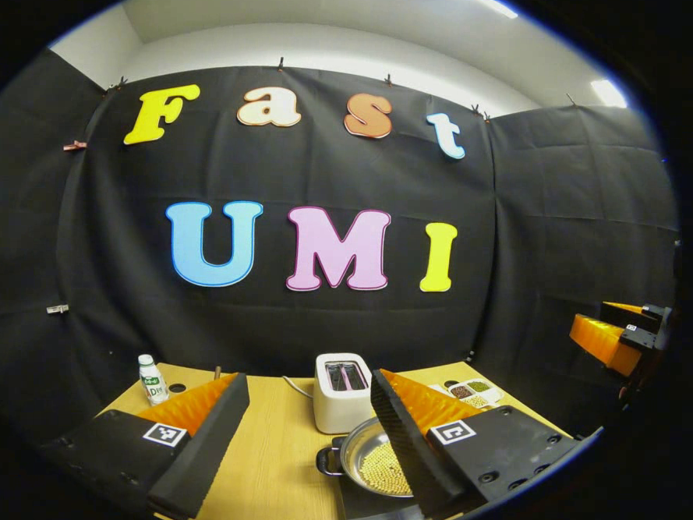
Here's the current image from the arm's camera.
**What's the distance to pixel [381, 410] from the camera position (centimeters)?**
11.2 cm.

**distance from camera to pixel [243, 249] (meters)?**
0.767 m.

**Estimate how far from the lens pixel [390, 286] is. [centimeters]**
92.5 cm.

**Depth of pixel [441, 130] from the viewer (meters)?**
0.928 m.

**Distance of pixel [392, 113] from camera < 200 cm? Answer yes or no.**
Yes.

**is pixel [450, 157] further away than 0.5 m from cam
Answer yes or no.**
Yes.

